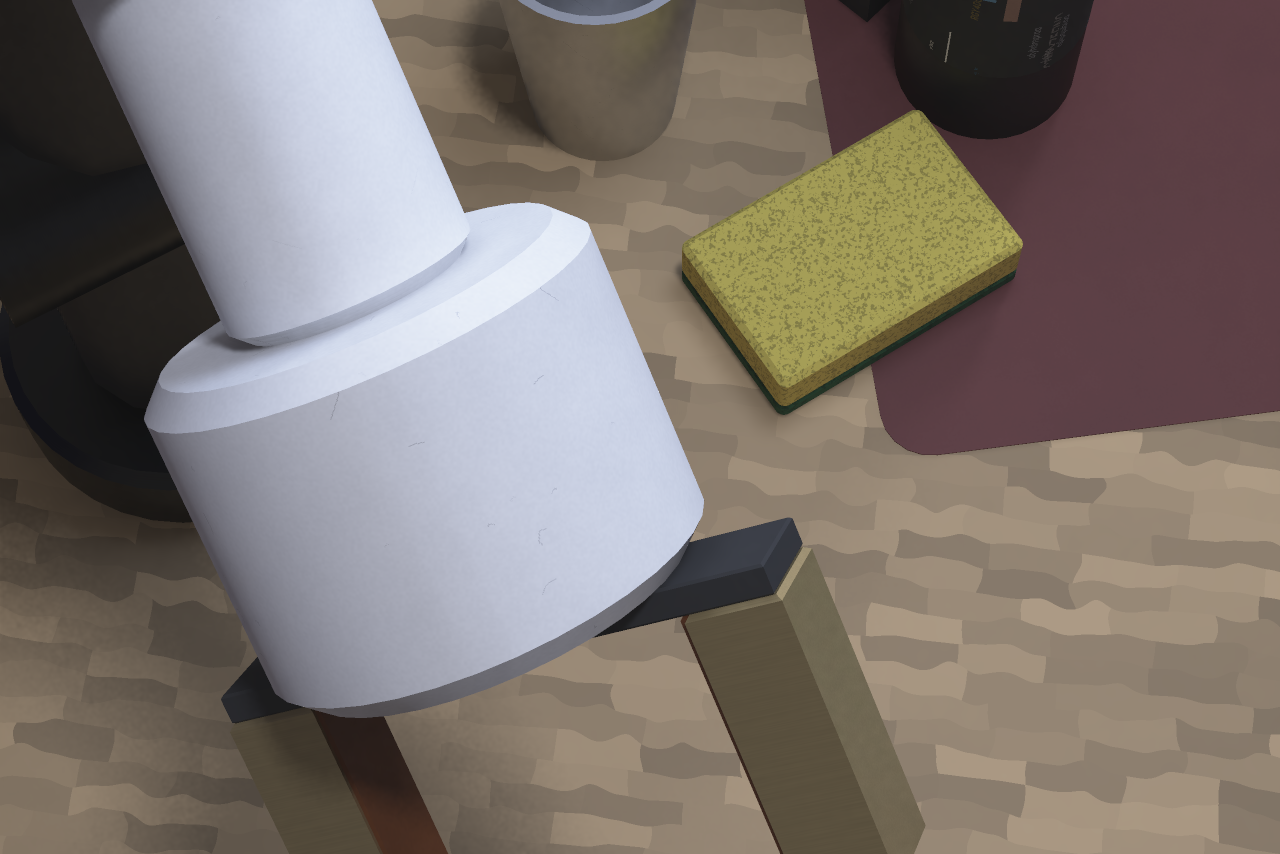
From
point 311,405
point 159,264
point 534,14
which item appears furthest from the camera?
point 534,14

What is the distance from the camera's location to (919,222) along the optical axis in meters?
0.884

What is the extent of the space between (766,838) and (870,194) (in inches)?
8.11

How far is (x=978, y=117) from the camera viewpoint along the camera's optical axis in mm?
910

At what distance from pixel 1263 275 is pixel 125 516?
369 millimetres

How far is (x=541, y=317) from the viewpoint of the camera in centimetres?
45.7

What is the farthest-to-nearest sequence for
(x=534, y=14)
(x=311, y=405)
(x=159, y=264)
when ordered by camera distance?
(x=534, y=14) > (x=159, y=264) > (x=311, y=405)

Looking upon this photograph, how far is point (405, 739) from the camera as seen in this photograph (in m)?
0.845

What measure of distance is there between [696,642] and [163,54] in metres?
0.132

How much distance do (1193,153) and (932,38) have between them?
102 mm

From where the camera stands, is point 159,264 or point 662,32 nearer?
point 159,264

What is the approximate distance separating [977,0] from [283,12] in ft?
1.421

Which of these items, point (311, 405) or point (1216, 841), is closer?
point (311, 405)

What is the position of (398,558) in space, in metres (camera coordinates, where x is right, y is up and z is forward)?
(-0.039, -0.021, 0.454)

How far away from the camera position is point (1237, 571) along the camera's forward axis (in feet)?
2.832

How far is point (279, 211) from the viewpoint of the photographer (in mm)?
456

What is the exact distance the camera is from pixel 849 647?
1.615ft

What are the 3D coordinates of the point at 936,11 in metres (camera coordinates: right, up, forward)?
(0.091, 0.128, 0.868)

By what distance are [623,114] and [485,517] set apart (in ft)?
1.474

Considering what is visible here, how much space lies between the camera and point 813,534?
0.870 metres

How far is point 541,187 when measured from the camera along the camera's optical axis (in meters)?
0.918

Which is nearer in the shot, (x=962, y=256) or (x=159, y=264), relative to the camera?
(x=159, y=264)

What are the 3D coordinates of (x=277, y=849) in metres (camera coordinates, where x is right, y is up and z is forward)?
(-0.107, -0.125, 0.832)
